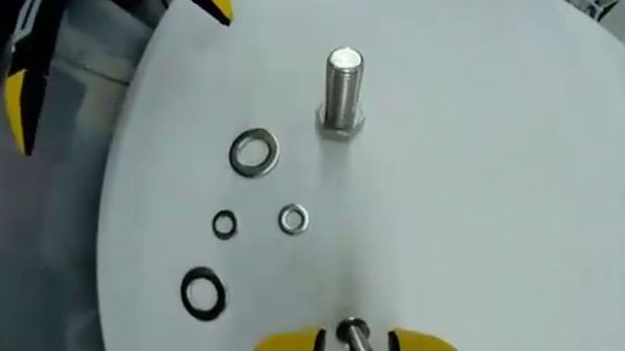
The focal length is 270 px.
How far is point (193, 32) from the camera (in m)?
0.196
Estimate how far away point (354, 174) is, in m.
0.176
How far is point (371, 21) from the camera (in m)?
0.208
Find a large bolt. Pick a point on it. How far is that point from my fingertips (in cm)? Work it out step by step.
Where the fingertips would meet: pixel (353, 337), depth ≈ 12.5 cm
Large bolt: pixel (341, 93), depth ≈ 13.5 cm
Forward = object depth - fingertip depth = 13.5 - 12.5 = 1.0 cm
Right of the fingertips ≈ -0.6 cm
Down from the fingertips ≈ -12.6 cm
Straight-line distance = sqrt(forward^2 + right^2 + down^2) = sqrt(1.0^2 + (-0.6)^2 + (-12.6)^2) = 12.7 cm
